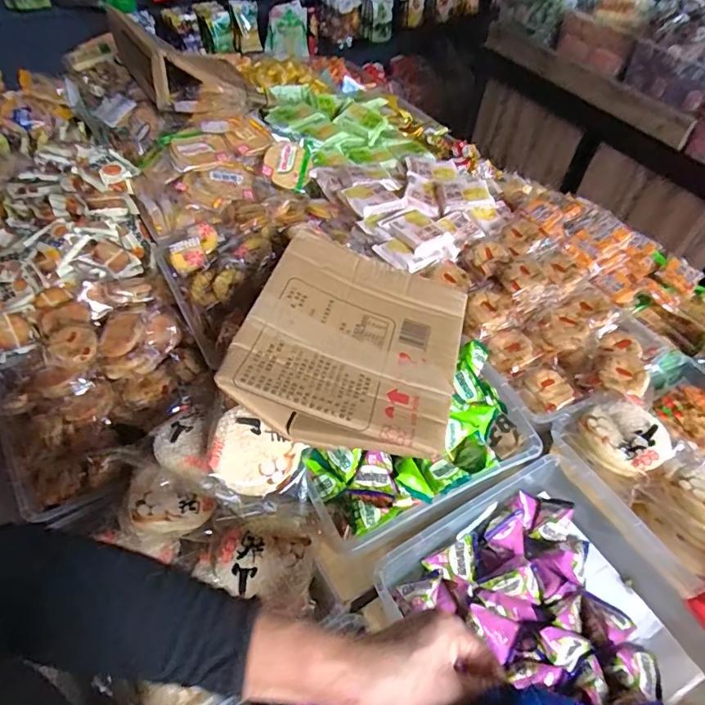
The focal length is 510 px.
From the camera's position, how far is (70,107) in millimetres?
1269

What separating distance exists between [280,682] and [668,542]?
0.523 metres

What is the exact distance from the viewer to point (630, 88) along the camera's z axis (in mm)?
1615

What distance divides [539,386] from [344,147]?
624mm

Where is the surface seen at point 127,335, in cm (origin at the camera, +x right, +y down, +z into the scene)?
(-33.0, -2.5, 74.8)

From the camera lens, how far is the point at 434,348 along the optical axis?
0.647m

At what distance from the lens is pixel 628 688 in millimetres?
531

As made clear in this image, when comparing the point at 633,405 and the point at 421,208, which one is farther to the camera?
the point at 421,208

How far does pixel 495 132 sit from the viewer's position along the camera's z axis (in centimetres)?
209.6

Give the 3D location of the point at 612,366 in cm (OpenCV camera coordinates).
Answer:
(36.6, 2.0, 71.4)

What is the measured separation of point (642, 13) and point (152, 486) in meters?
1.929

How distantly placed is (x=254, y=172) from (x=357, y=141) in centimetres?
23.4

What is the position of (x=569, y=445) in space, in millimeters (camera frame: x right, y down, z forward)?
(298, 127, 697)

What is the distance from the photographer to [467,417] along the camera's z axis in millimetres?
678

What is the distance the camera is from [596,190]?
1.822m

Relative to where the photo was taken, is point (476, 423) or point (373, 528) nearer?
point (373, 528)

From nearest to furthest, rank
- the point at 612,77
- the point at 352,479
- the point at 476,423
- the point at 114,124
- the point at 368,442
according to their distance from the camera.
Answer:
the point at 368,442 < the point at 352,479 < the point at 476,423 < the point at 114,124 < the point at 612,77

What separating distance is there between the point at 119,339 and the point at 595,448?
2.217 feet

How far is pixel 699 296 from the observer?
961 mm

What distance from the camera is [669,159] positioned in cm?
160.2

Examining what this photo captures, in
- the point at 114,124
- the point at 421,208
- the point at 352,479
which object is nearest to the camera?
the point at 352,479

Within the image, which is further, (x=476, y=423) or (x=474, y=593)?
(x=476, y=423)

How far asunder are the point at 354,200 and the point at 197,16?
1754mm
